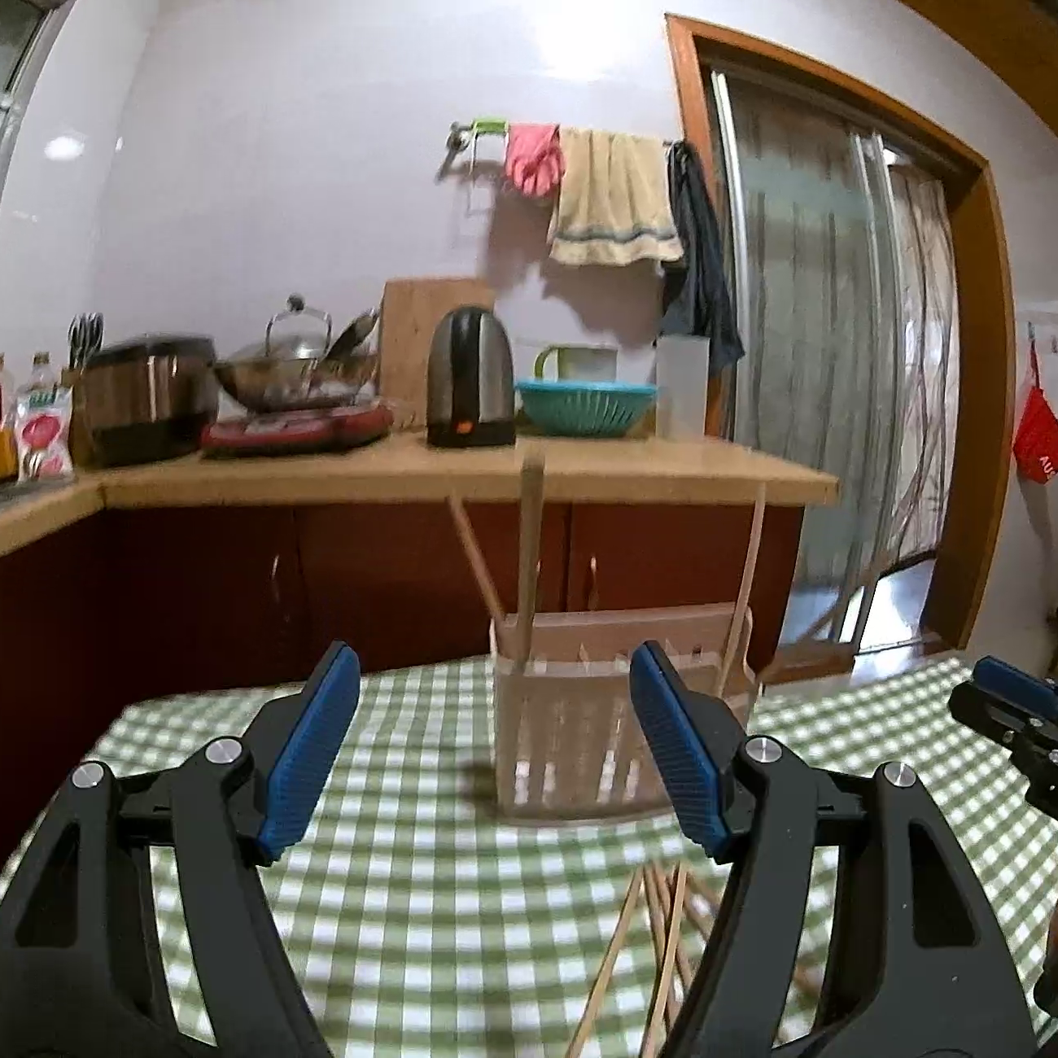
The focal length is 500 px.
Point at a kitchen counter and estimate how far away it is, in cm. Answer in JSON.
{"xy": [416, 480], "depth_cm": 61.8}
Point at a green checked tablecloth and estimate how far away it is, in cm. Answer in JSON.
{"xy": [416, 896], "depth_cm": 25.5}
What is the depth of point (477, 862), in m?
0.286
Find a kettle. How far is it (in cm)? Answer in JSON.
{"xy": [470, 378], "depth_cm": 74.5}
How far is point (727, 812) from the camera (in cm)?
6.5
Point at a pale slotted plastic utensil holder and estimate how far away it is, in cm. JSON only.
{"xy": [579, 732], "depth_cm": 28.8}
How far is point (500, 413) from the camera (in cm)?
79.0
